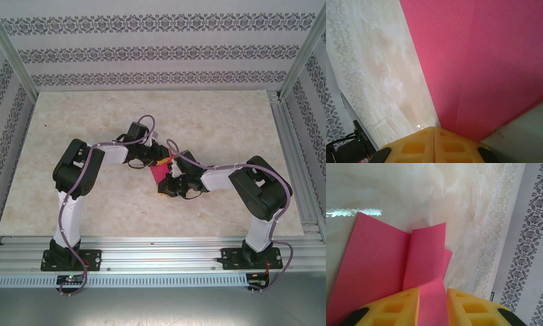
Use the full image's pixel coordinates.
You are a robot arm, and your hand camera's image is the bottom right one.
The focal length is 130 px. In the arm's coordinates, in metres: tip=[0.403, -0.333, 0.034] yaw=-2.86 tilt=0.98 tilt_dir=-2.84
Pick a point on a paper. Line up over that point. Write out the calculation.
Paper: at (380, 258)
Where the gripper would land: (426, 291)
Gap right in the image ≈ -0.024 m
Gap up in the image ≈ 0.036 m
Image right, in the arm's axes = (cos(yaw), sin(yaw)) = (cos(-2.86), sin(-2.86)) = (-0.961, -0.278)
Image up, in the arm's axes = (-sin(yaw), cos(yaw)) = (0.278, -0.961)
Move = gap right · image right + gap up · image up = -0.024 · (-0.961, -0.278) + 0.036 · (0.278, -0.961) = (0.033, -0.028) m
Goal = tip + move = (0.403, -0.333) + (0.033, -0.028) = (0.436, -0.361) m
Distance to move = √(0.033² + (-0.028)²) = 0.043 m
Lined up before moving (within 0.02 m)? 0.043 ≥ 0.02, so no
